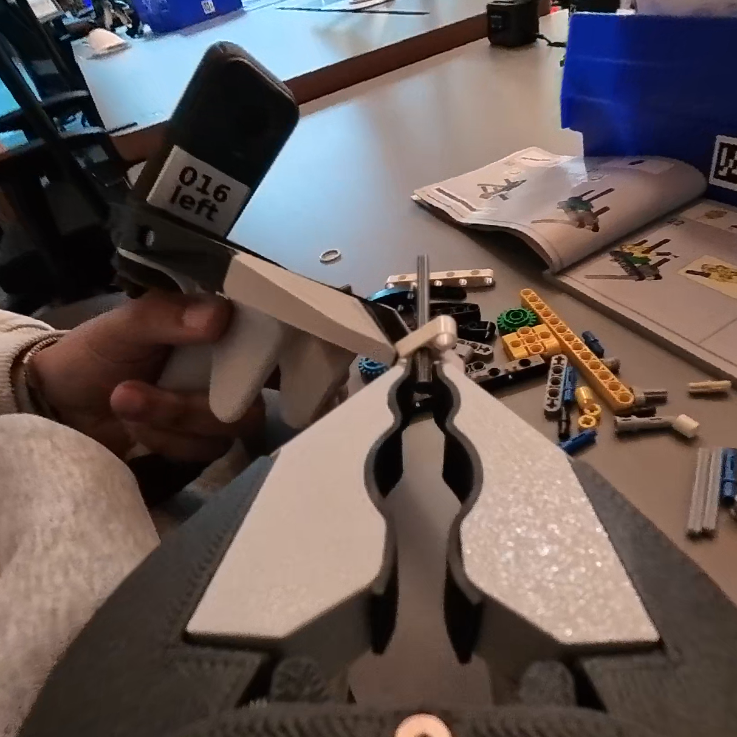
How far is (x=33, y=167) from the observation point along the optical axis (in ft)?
2.993

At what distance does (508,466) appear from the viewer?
3.51 inches

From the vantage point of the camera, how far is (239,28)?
141.7 centimetres

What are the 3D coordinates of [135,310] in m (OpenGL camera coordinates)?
(-0.088, 0.021, -0.208)

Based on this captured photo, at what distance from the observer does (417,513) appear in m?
0.198

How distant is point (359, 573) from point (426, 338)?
89mm

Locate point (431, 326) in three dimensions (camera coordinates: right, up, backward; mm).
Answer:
(21, 11, -147)

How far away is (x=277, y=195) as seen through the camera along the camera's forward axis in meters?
0.518

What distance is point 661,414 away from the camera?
20.1 centimetres

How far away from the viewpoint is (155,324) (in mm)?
203

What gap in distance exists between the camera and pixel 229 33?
1.390 m

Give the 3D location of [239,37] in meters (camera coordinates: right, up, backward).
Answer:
(-0.285, 0.768, -1.280)

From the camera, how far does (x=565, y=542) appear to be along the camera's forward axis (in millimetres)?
72
